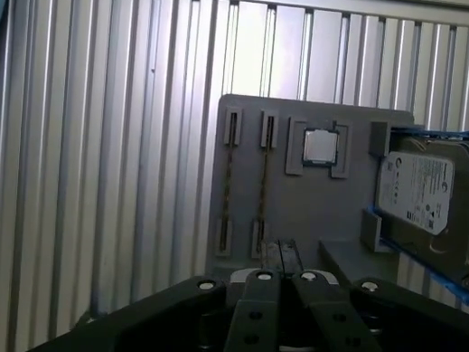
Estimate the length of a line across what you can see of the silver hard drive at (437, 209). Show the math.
Real span ~ 9.9 cm
Opposite edges: (432, 269), (444, 139)
Apparent span = sqrt((444 - 432)**2 + (269 - 139)**2) = 131 px
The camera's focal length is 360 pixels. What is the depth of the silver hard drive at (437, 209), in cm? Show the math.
Distance = focal length * real span / apparent span = 360 * 9.9 / 131 = 27.2 cm
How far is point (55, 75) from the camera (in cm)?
35.7
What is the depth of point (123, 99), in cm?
36.2
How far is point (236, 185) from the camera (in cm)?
36.3
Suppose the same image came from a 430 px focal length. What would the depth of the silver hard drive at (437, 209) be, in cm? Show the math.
Distance = focal length * real span / apparent span = 430 * 9.9 / 131 = 32.5 cm
